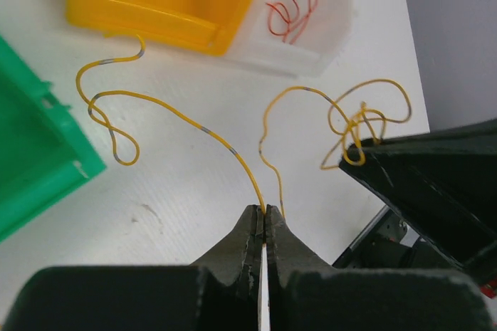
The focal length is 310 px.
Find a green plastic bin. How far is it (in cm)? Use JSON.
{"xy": [30, 156], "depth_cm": 22.7}
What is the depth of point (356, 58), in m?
0.429
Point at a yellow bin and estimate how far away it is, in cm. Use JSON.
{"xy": [194, 25], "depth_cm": 24.1}
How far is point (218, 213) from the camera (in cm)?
33.0
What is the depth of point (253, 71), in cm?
33.4
